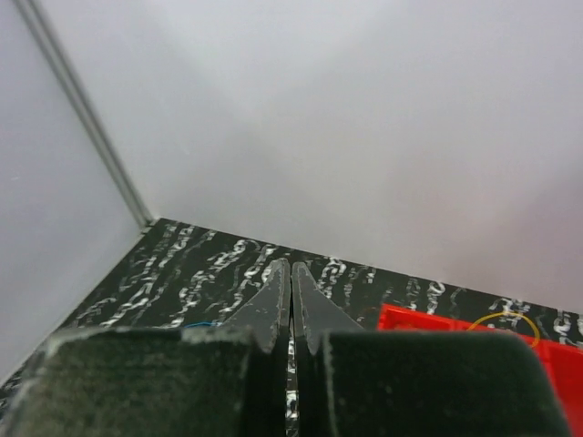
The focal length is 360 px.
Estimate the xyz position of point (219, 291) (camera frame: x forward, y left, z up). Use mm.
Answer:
(773, 165, -150)

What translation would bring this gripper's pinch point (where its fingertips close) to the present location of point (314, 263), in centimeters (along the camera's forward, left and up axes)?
(65.5, -4.6, -7.3)

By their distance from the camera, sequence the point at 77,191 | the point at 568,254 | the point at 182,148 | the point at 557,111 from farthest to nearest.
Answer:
the point at 77,191 → the point at 182,148 → the point at 568,254 → the point at 557,111

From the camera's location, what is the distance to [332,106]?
1.818ft

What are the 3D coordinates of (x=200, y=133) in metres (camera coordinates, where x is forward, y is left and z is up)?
(0.700, 0.185, 0.175)

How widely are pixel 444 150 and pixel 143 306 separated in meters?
0.665

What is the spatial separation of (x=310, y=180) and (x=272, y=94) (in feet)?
0.574

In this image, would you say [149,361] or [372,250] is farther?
[372,250]

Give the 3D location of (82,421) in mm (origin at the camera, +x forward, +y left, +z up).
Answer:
(30, 18, -17)

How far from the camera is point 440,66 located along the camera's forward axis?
456 millimetres

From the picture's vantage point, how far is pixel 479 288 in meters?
0.703

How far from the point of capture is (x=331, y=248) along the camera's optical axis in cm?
79.4

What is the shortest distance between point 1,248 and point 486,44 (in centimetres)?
87.7

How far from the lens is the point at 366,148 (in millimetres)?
582

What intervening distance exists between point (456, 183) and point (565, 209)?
157 millimetres

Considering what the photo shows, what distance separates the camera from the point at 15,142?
2.175 ft

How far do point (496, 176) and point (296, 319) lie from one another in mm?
543

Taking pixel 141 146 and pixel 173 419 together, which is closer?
pixel 173 419

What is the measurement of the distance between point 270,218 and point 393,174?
30.7 centimetres

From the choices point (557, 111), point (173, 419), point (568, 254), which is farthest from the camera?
point (568, 254)

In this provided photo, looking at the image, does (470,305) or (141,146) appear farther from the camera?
(141,146)

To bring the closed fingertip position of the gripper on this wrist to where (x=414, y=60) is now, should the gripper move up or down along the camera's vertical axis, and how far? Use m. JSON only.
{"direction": "up", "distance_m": 0.232}

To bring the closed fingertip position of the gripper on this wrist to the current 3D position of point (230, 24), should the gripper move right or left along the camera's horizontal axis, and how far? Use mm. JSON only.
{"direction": "left", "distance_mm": 95}

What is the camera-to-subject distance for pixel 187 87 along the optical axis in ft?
2.080

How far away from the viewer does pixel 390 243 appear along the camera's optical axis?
2.335 feet

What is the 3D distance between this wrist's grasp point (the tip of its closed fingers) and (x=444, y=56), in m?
0.422

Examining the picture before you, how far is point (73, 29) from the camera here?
642 mm
